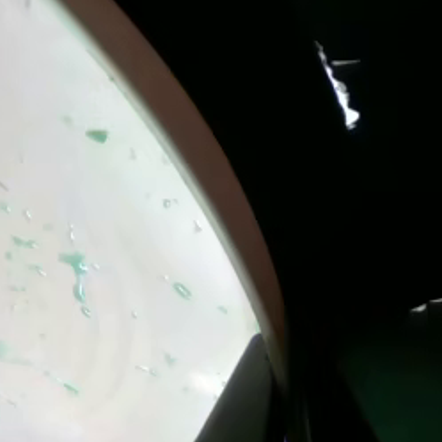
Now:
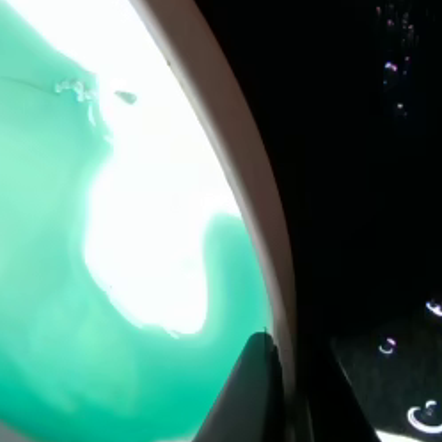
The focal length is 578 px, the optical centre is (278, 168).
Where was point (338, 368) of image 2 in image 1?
on the gripper
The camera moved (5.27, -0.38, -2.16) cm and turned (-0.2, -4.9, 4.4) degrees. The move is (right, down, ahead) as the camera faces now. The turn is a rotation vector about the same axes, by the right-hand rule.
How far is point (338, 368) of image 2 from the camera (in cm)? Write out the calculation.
Same point in image 1: it moves with the camera, so can't triangulate
Depth ≈ 8.0 cm
